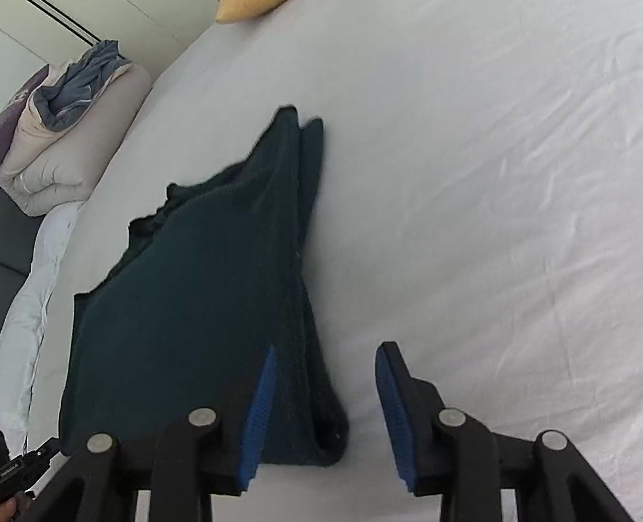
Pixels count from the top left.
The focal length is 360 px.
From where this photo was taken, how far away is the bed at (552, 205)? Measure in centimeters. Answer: 11.7 cm from the camera.
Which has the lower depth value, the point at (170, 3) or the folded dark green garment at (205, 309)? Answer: The folded dark green garment at (205, 309) is nearer the lens.
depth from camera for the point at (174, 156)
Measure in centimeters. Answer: 48.4 cm or so.
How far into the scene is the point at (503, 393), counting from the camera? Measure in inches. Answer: It's 4.1 in away.
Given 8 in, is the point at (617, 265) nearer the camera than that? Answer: Yes.
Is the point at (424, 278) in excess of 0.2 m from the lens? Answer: No.
